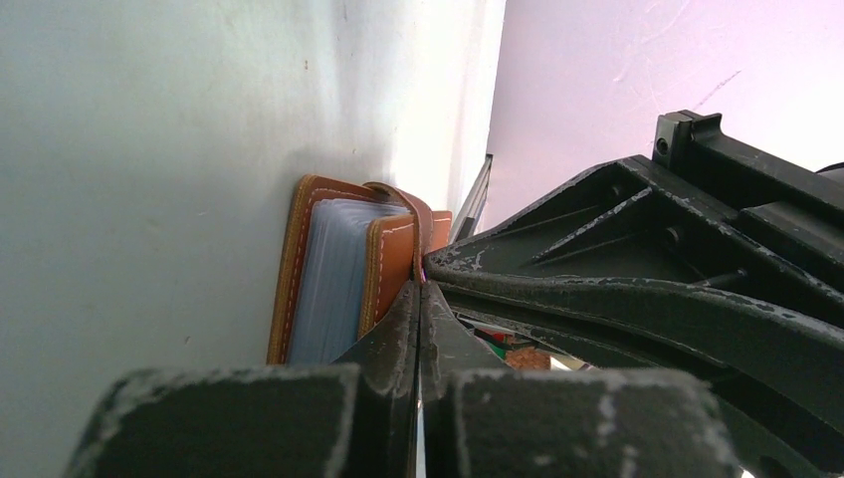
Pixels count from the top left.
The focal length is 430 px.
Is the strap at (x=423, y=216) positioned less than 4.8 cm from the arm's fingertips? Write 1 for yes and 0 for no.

1

